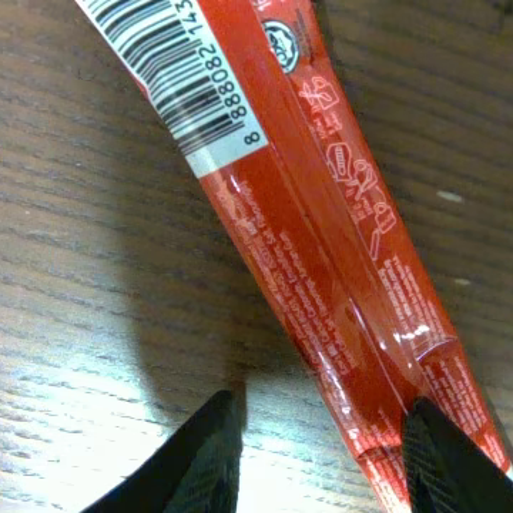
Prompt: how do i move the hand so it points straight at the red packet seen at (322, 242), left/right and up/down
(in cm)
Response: right: 0.0cm; up: 3.8cm

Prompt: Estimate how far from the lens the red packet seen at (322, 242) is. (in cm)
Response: approximately 8.2cm

